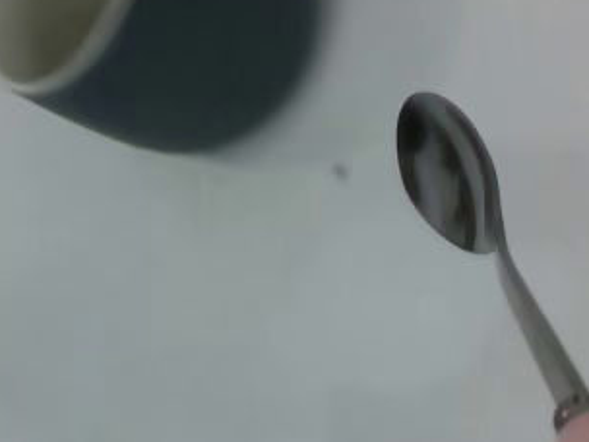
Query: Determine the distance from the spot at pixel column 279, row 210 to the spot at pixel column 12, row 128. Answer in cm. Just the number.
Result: 16.4
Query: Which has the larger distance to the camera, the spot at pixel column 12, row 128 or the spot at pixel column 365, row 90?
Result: spot at pixel column 12, row 128
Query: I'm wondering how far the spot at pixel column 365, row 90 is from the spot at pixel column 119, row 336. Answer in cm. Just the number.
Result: 13.8
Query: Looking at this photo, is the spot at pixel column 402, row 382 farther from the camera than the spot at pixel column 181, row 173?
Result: no
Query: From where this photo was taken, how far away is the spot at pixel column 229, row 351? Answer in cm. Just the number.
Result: 41.5
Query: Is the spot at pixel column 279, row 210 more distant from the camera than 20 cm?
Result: yes
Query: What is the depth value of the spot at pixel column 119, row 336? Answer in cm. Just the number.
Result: 45.2
